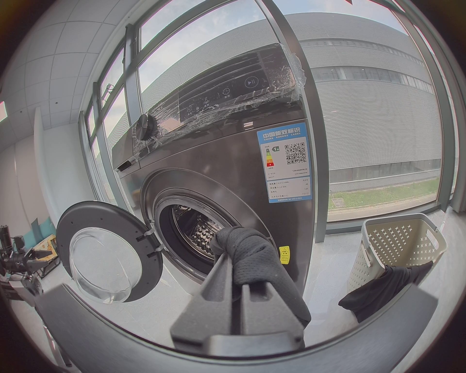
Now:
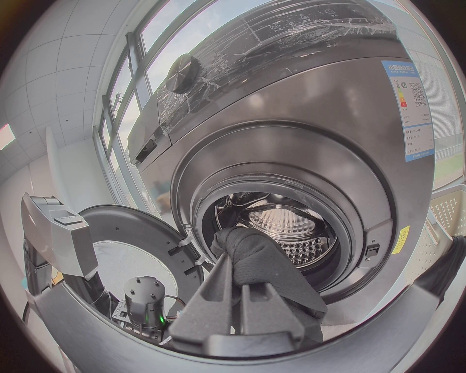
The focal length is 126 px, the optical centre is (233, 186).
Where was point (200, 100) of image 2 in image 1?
[154, 149]
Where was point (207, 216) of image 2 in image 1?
[164, 215]
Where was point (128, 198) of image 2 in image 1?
[105, 186]
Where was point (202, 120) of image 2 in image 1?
[155, 160]
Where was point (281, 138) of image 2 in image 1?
[192, 179]
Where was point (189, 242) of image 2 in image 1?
[152, 233]
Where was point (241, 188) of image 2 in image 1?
[176, 202]
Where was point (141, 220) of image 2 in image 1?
[119, 214]
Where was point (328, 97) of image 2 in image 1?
[212, 161]
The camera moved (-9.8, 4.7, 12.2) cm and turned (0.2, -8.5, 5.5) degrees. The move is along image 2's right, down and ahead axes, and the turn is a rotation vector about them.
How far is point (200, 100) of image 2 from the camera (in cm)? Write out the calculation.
Same point in image 1: (154, 149)
Lens distortion: too large to triangulate
Depth ≈ 14.2 cm
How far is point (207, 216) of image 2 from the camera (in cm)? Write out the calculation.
Same point in image 1: (164, 215)
Lens distortion: too large to triangulate
Depth ≈ 28.8 cm
